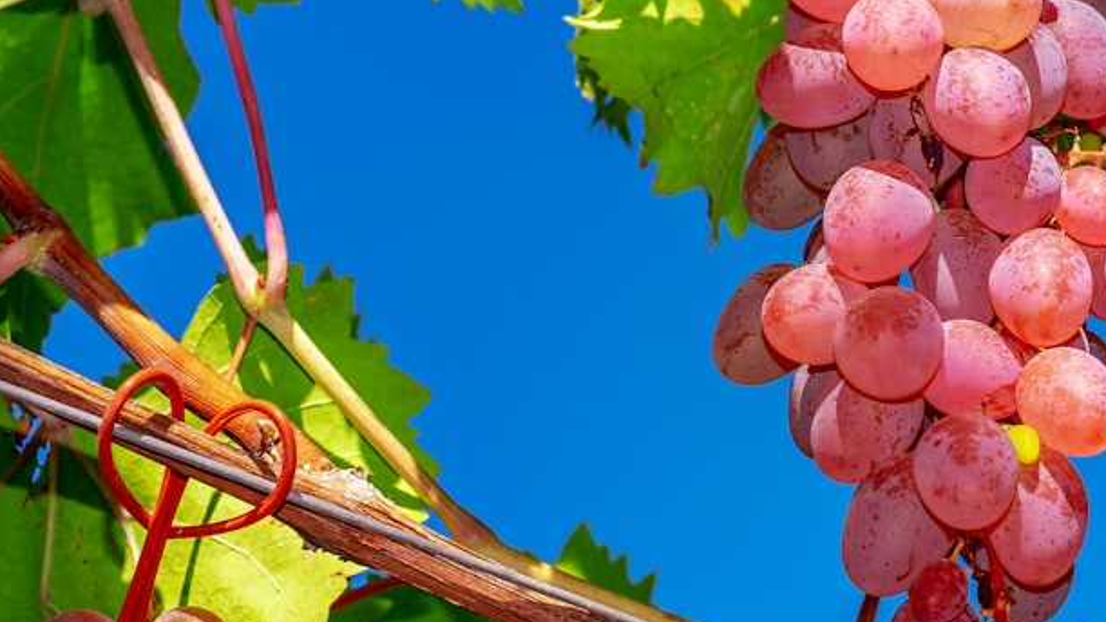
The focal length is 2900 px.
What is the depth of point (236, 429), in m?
0.504
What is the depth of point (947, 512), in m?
0.490
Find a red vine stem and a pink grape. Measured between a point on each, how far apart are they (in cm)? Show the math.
Red vine stem: at (247, 100), depth ≈ 58.2 cm
Pink grape: at (889, 532), depth ≈ 50.1 cm
Offset across the image ≈ 14.9 cm
Depth offset = 58.2 - 50.1 = 8.1 cm
Total distance = sqrt(offset across the image^2 + depth offset^2) = sqrt(14.9^2 + 8.1^2) = 17.0 cm
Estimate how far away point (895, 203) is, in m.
0.506
